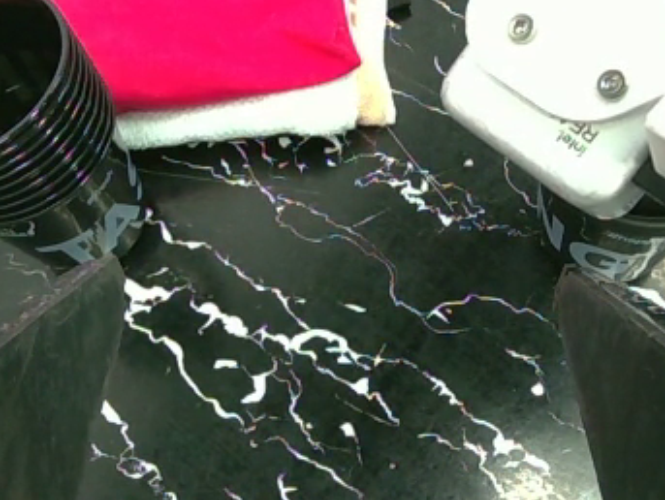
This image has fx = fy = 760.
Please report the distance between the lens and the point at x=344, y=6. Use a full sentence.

The point at x=344, y=6 appears at a camera distance of 0.407 meters.

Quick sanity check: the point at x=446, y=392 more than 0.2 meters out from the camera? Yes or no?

yes

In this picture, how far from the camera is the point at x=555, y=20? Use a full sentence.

In camera coordinates, the point at x=555, y=20 has a depth of 0.133 meters.

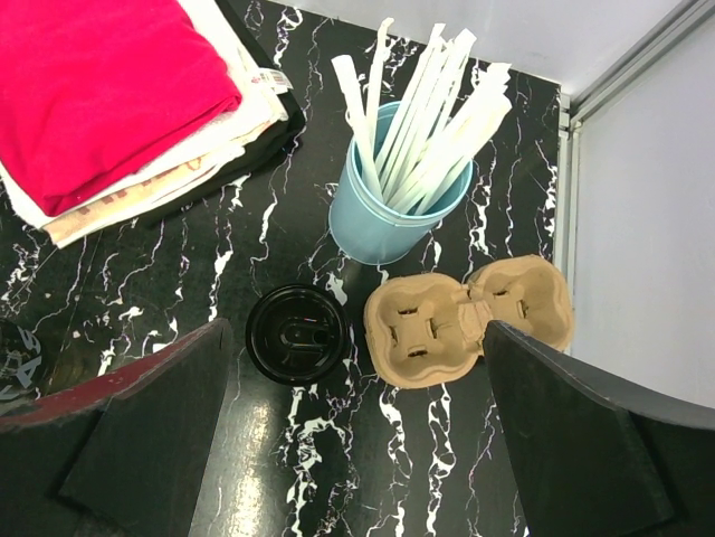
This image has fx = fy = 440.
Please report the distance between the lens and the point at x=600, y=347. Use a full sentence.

The point at x=600, y=347 appears at a camera distance of 0.502 meters.

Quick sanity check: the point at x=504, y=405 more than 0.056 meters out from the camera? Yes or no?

yes

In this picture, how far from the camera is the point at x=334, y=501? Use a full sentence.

In camera coordinates, the point at x=334, y=501 has a depth of 0.435 meters.

